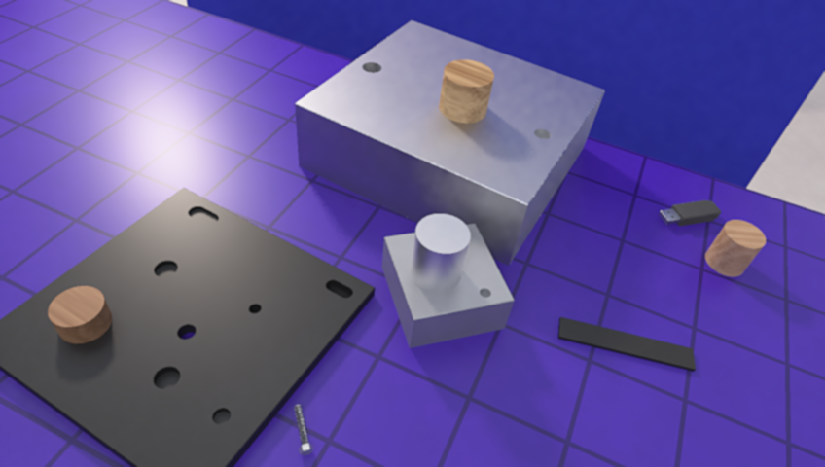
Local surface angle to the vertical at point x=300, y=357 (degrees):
90°
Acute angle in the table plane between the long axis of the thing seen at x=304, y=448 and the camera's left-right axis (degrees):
72°
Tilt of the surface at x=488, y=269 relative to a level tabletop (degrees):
0°
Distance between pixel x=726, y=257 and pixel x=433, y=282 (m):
0.227 metres
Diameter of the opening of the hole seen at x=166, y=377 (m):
0.014 metres
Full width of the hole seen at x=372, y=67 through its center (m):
0.016 metres
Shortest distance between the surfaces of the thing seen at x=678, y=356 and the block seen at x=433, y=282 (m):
0.035 metres
